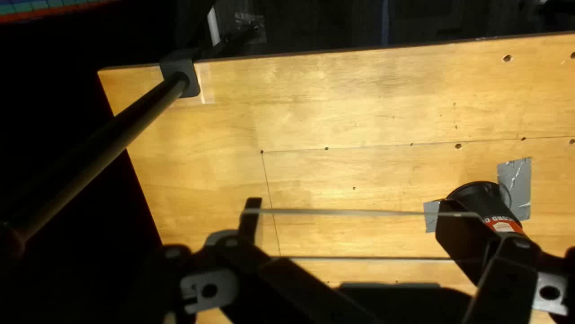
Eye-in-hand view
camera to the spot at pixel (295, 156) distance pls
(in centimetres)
52.6 centimetres
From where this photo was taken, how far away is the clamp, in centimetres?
45.9 centimetres
